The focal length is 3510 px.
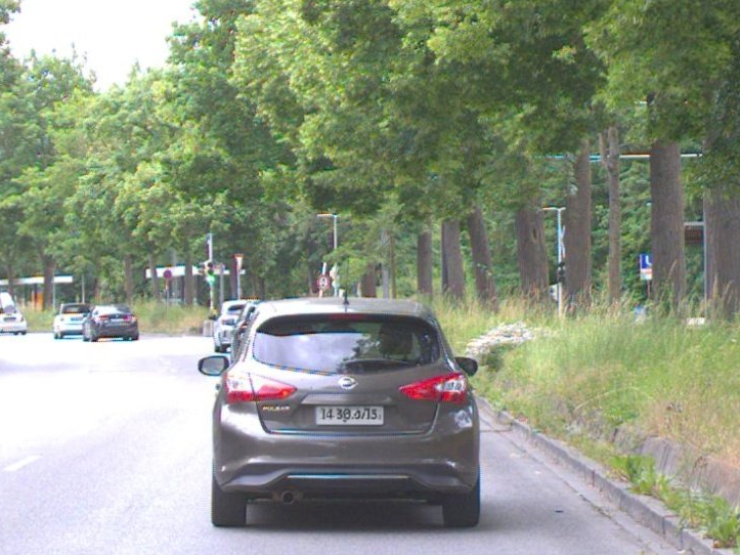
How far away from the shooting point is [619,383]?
1381 inches

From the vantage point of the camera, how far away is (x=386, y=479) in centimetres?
2179

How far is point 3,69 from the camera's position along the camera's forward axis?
80.0 meters

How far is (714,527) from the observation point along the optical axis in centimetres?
2106

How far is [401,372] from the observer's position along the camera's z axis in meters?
22.0

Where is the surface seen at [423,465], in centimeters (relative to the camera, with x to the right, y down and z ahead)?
(33, 116, 2186)

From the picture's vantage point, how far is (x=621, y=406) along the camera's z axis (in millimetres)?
33947

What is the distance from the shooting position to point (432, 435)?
2191cm

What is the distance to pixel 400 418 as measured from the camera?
21.9 meters

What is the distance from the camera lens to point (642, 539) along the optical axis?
2196 cm
